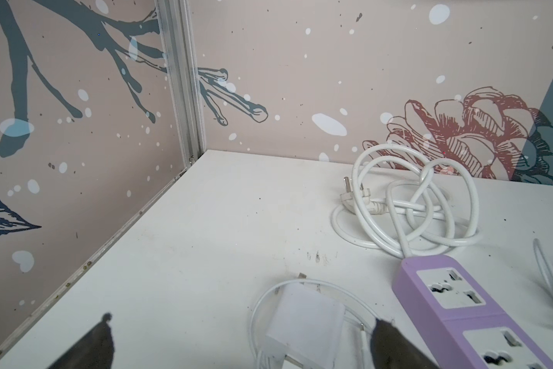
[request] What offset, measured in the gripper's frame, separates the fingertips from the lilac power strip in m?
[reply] right 0.162 / down 0.081 / forward 0.045
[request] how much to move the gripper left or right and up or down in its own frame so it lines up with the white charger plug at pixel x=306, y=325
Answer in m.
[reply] right 0.051 / down 0.085
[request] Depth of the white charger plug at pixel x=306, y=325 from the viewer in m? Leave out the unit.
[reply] 0.191
